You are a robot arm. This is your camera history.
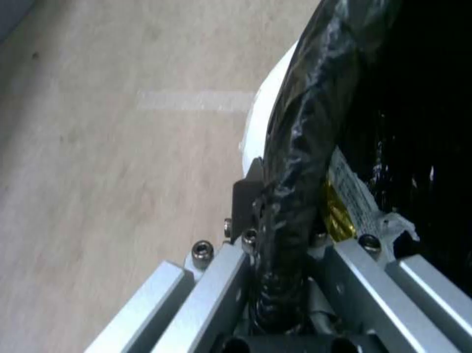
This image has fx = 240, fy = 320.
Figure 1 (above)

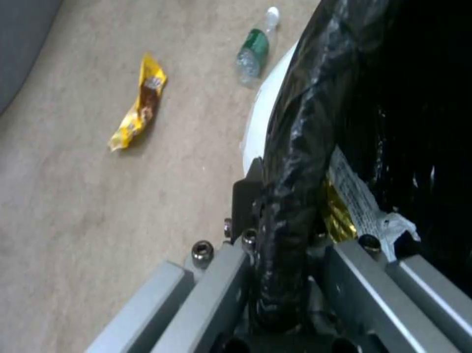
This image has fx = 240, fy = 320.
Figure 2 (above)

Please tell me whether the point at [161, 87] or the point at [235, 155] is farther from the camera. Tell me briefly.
The point at [161, 87] is further away.
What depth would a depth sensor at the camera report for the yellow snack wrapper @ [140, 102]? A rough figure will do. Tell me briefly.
About 543 mm.
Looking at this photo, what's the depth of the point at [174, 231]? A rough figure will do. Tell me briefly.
About 456 mm.
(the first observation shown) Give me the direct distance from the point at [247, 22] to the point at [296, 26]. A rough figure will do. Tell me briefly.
My estimate is 127 mm.
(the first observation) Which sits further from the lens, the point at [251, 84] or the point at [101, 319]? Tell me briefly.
The point at [251, 84] is farther.
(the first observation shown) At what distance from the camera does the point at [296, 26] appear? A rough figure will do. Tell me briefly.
It's 601 mm away.
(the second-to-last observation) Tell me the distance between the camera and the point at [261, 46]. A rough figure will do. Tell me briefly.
Estimated at 593 mm.
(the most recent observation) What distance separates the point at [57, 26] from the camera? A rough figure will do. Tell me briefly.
710 mm, roughly.
